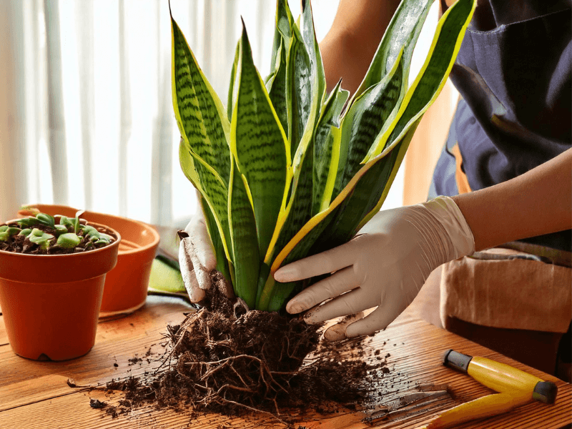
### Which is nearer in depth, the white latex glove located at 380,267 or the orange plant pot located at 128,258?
The white latex glove.

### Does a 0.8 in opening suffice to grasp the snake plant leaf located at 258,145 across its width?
Nope.

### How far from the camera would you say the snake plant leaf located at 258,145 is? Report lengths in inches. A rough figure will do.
28 in.

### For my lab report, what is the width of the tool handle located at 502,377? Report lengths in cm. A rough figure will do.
3 cm.

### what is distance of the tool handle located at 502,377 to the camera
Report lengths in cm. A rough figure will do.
80 cm.

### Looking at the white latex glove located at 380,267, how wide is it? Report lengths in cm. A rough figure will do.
9 cm.

